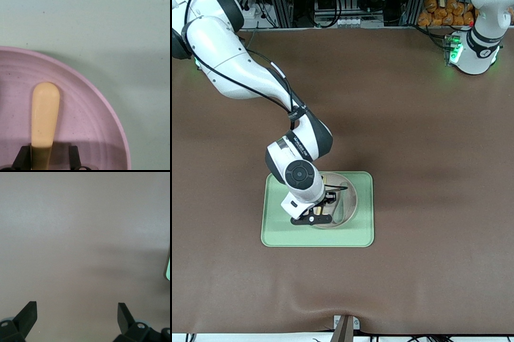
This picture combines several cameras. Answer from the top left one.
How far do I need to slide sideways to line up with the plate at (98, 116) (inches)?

1.6in to the right.

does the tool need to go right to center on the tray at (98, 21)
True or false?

true

